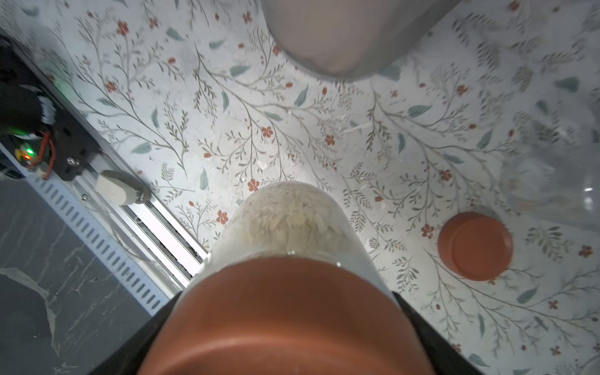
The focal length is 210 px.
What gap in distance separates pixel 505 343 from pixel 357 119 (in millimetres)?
362

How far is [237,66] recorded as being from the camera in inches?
11.39

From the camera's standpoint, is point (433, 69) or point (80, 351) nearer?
point (433, 69)

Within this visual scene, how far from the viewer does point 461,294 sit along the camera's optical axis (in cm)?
31.2

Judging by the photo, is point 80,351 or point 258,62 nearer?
point 258,62

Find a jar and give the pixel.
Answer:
(356, 254)

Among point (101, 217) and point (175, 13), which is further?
point (101, 217)

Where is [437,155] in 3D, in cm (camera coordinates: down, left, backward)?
(-4.2, -18.8, -29.8)

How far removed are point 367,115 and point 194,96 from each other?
0.245 meters

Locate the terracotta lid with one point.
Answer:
(284, 333)

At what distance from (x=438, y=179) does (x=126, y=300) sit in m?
0.489

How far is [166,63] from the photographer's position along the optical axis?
0.948 feet

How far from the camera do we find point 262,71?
0.951 ft

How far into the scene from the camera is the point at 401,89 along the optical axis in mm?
292

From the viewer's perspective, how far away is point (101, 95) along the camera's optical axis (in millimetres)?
292

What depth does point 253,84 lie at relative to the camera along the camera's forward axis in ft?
0.955

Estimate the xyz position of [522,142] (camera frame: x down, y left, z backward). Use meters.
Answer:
(-0.057, -0.297, -0.297)

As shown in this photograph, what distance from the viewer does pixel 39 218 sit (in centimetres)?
30.4

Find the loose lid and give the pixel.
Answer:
[474,245]

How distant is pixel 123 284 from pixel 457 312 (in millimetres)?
494
